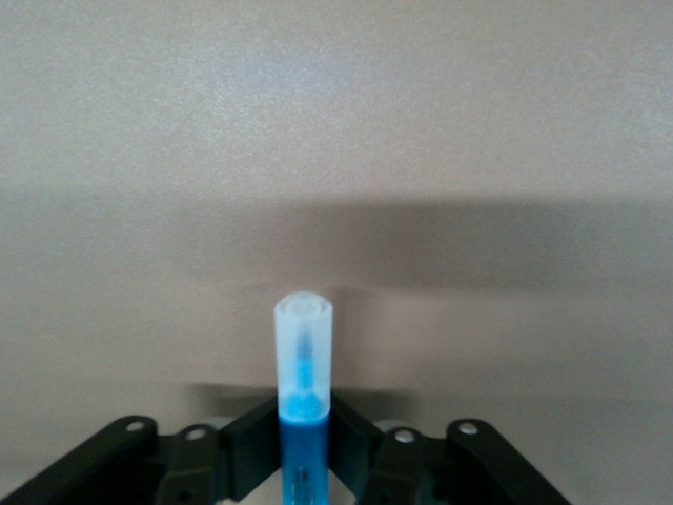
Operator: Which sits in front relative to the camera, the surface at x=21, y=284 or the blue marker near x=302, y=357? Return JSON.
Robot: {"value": "blue marker near x=302, y=357"}
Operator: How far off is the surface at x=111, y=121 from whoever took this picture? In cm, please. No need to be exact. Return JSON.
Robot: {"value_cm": 13}
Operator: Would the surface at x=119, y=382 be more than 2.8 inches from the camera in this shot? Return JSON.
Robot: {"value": true}
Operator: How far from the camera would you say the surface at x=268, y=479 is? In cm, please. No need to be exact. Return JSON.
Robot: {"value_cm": 10}
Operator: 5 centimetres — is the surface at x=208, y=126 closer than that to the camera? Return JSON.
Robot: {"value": false}
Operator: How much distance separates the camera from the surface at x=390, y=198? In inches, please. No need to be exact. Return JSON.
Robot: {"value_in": 5}
